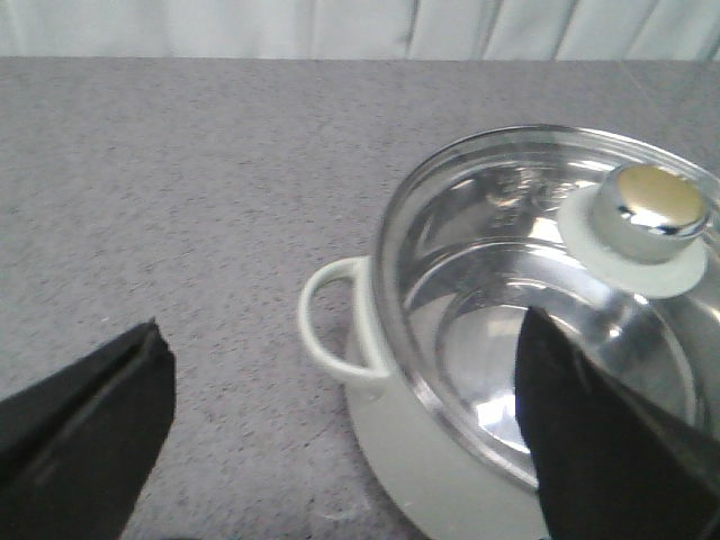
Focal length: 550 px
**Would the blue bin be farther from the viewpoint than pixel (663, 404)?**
Not in view

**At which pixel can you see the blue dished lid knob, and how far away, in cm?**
Not in this picture

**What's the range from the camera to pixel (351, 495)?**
33.7 cm

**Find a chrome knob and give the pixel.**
(650, 212)

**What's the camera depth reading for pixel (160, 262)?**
44.3 cm

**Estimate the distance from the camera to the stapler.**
Not visible

